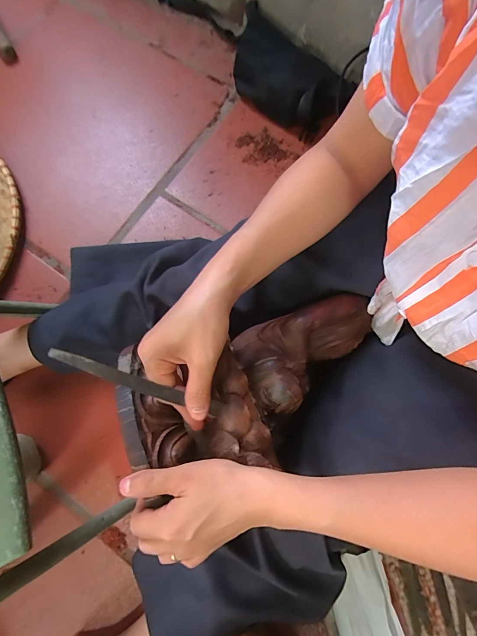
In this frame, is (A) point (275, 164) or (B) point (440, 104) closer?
(B) point (440, 104)

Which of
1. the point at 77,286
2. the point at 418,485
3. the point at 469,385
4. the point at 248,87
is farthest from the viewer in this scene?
the point at 248,87

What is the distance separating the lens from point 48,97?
0.697m

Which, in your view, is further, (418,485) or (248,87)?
(248,87)

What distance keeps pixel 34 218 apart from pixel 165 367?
0.507 meters

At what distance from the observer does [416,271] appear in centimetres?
30.1

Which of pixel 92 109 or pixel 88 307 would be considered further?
pixel 92 109

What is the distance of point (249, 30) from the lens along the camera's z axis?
0.637 m

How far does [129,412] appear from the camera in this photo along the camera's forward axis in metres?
0.312

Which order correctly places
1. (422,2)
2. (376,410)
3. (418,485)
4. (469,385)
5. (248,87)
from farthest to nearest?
(248,87)
(376,410)
(469,385)
(418,485)
(422,2)

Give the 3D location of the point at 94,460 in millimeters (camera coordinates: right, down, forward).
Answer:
(-228, 224, 536)

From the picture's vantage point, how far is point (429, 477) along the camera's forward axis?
27.2cm

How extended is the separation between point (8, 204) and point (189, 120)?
1.240 feet

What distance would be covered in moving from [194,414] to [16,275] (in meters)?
0.490

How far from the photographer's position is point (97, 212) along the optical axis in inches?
24.57

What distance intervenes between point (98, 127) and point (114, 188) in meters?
0.131

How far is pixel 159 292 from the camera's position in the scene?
17.51 inches

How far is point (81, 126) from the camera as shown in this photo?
2.121 ft

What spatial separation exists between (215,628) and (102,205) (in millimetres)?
658

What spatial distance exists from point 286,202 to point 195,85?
0.530 metres

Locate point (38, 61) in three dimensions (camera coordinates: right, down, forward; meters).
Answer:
(-0.416, -0.535, 0.678)

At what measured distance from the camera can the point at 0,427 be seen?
0.300 meters

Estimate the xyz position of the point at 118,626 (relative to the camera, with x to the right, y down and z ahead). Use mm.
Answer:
(-170, 434, 485)
